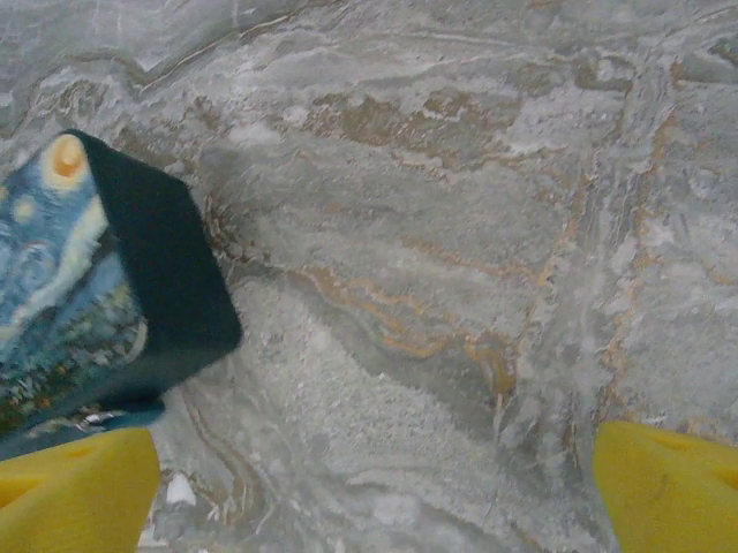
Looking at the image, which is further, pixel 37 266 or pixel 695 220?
pixel 37 266

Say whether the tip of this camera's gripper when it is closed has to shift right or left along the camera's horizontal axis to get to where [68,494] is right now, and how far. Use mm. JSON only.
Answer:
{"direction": "left", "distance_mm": 48}

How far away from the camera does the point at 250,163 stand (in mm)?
278

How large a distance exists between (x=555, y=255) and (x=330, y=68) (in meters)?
0.169

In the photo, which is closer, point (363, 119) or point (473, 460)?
point (473, 460)

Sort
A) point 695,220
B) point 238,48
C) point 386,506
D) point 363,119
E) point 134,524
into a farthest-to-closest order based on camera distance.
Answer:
point 238,48
point 363,119
point 386,506
point 695,220
point 134,524

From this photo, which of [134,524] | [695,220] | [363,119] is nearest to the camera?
[134,524]

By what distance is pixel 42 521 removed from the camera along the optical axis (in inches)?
2.51

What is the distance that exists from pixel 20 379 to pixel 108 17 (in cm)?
28.1

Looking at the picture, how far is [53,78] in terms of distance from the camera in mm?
357

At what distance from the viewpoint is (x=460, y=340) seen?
220 mm

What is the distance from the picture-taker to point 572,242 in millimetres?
209

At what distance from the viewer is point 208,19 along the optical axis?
0.307m

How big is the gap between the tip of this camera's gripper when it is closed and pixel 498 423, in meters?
0.134

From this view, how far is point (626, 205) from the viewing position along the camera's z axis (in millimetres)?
202

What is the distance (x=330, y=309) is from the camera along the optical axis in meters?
0.247

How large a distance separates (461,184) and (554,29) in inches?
3.55

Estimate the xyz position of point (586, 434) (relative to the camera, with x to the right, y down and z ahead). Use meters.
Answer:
(0.095, 0.069, 0.196)

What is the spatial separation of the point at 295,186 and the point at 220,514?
193 millimetres

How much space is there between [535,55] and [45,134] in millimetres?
362

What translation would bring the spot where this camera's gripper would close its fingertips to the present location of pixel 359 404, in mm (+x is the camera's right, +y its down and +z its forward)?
(-7, 31, 141)

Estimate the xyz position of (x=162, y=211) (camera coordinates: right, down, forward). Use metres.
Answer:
(-0.115, -0.036, 0.248)

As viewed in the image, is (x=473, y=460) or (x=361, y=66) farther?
(x=361, y=66)

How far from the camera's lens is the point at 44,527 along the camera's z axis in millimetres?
64

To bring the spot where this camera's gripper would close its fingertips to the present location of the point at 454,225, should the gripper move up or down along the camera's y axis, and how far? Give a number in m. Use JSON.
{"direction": "up", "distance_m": 0.062}

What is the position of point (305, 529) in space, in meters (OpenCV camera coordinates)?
(-0.035, 0.133, 0.235)

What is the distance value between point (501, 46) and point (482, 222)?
94 mm
